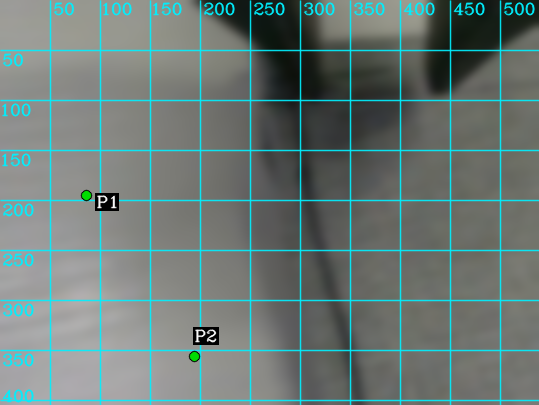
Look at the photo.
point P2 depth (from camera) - 13 cm
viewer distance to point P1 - 14 cm
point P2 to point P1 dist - 4 cm
